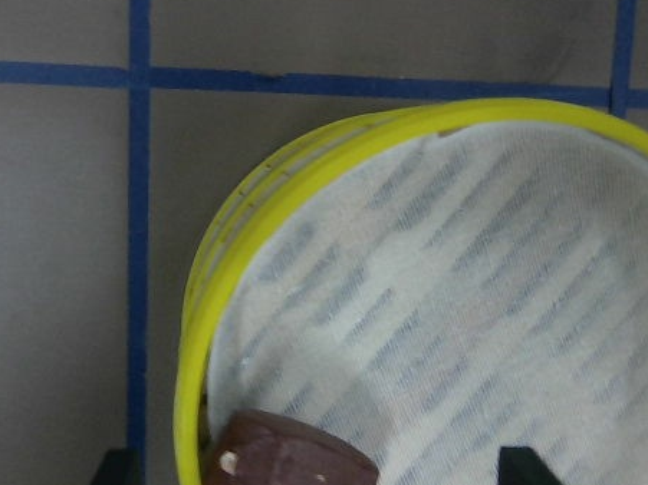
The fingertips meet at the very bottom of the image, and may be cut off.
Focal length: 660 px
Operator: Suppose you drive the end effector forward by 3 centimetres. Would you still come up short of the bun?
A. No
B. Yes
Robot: B.
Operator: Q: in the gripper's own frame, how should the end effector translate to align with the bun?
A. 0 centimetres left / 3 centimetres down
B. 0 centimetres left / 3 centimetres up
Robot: A.
